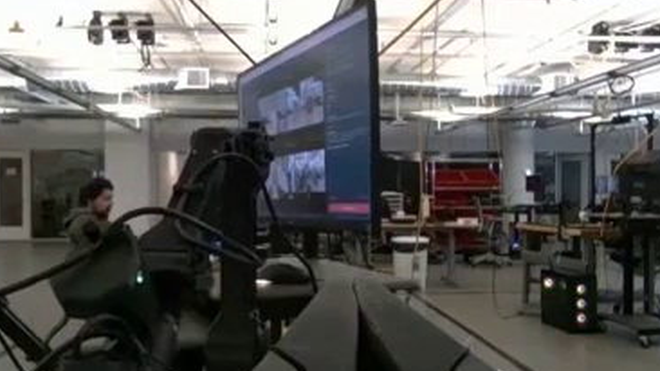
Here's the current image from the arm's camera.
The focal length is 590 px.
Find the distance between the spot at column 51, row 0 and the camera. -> 4.95 m
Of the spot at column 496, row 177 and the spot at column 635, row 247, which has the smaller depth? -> the spot at column 635, row 247
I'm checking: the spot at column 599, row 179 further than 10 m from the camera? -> no
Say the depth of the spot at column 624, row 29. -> 5.66 m
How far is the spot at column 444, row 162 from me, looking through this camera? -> 6.01 m
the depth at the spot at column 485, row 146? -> 6.20 m
